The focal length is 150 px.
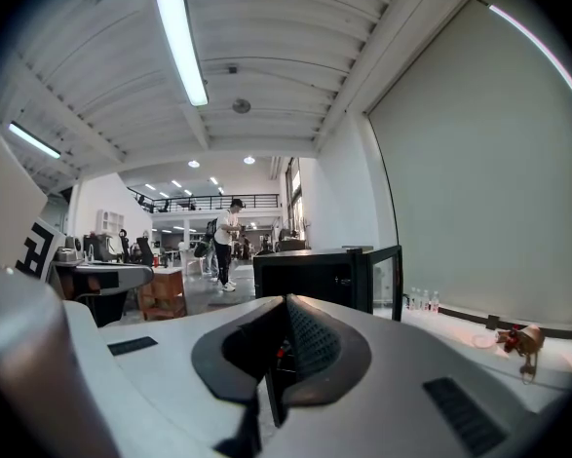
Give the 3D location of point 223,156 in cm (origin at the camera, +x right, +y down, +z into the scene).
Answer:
(-114.2, -132.3, 240.1)

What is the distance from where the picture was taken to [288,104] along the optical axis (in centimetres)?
172.5

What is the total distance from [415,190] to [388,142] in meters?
0.638

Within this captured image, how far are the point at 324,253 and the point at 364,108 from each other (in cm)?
207.2

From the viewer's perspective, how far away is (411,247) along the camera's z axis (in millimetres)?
1152

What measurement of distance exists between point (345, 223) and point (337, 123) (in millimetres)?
1514

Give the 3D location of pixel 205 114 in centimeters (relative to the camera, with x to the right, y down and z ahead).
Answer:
(-119.0, -167.3, 165.8)

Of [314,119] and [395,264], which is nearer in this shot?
[395,264]

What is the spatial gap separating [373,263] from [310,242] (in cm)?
303.2

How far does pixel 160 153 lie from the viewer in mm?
2085

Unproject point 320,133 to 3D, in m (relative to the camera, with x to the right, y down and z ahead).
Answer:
(0.595, -1.662, 2.241)

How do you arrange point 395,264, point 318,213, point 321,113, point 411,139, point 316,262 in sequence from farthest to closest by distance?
1. point 318,213
2. point 321,113
3. point 411,139
4. point 395,264
5. point 316,262

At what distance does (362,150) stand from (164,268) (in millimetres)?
3250

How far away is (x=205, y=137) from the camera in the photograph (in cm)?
198.6

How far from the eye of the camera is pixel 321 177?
8.595ft

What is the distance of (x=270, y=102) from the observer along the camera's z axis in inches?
65.46

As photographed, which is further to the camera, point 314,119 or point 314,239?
point 314,239

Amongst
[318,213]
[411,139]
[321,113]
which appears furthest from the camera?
[318,213]

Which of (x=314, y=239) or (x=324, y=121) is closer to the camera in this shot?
(x=324, y=121)

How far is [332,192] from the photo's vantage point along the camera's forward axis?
2226mm

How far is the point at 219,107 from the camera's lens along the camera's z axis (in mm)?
1606

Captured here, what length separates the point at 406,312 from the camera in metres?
1.054

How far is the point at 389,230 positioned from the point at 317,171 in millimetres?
1901
